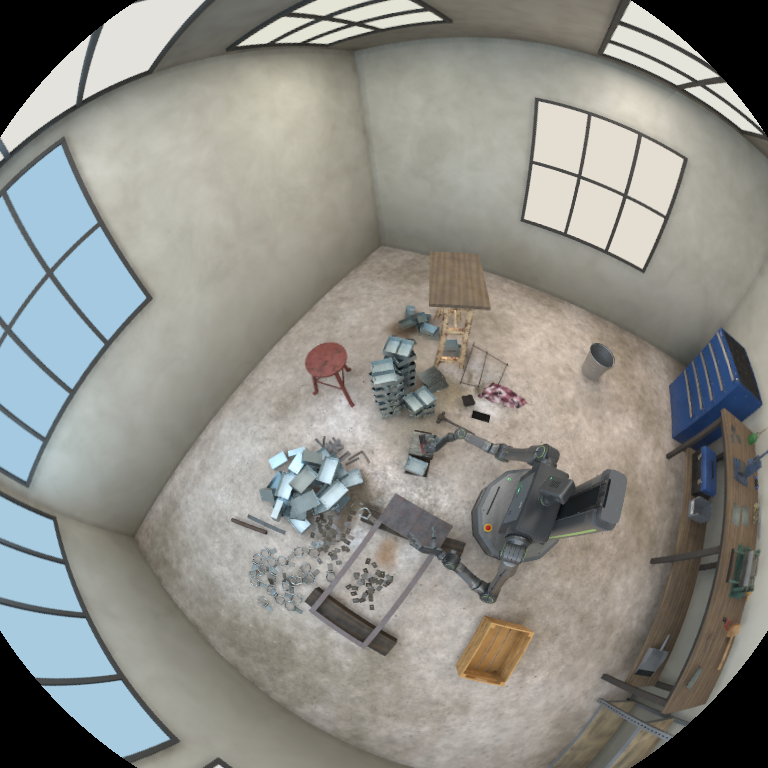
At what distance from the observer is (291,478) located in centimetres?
176.6

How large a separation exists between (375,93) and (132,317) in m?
3.054

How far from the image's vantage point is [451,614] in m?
1.251

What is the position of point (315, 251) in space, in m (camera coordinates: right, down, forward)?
(-0.705, -1.363, 2.548)

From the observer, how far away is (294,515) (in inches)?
64.48

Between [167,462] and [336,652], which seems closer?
[336,652]

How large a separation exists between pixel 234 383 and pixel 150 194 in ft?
5.906

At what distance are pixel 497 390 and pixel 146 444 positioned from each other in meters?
2.916

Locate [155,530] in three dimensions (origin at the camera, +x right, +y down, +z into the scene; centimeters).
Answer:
(-206.2, 132.2, 162.1)

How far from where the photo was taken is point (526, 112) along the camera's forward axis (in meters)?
1.299

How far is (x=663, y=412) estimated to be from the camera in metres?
1.720

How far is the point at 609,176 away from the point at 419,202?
82.69 inches

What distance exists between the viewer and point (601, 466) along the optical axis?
5.295ft

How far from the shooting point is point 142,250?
44.09 inches

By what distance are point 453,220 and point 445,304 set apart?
5.726 ft

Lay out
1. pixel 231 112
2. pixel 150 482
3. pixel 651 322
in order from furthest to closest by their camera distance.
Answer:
pixel 651 322 > pixel 150 482 > pixel 231 112

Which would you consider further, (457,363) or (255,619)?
(457,363)

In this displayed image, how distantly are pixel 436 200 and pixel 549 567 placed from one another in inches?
139.59

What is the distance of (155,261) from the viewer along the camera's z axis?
48.85 inches

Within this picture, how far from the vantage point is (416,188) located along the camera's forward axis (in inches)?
100.72

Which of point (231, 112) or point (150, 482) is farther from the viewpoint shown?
point (150, 482)

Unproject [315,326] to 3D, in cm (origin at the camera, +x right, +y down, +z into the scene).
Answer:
(-70.1, -58.8, 271.6)

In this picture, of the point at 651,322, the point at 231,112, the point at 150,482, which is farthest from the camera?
the point at 651,322
